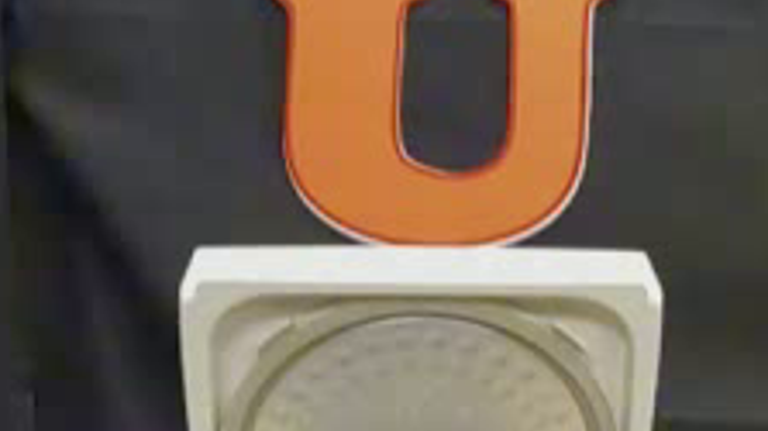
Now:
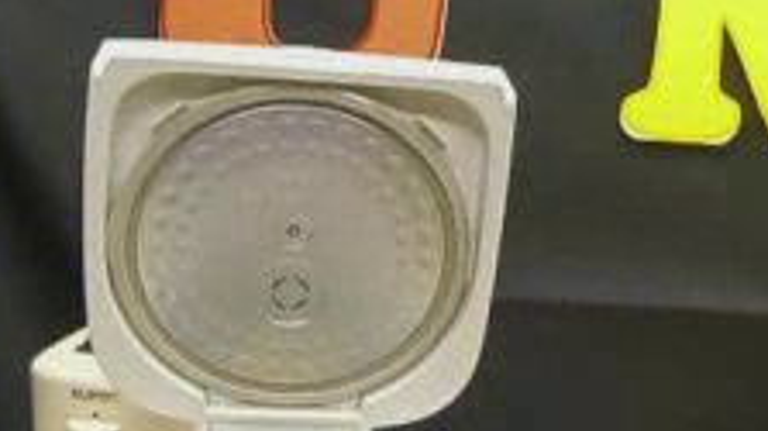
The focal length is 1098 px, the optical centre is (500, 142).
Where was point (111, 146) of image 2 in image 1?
[213, 366]
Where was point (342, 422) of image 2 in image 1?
out of view
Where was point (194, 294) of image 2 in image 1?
out of view
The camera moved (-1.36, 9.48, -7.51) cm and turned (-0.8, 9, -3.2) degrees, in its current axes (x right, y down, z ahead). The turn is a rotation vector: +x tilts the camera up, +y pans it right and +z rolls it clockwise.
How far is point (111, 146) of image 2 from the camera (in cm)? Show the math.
In image 1: (213, 366)
Lens distortion: too large to triangulate
Depth by eye ≈ 53.3 cm
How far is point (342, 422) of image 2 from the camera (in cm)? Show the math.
In image 1: out of view, so can't triangulate
Depth by eye ≈ 58.9 cm
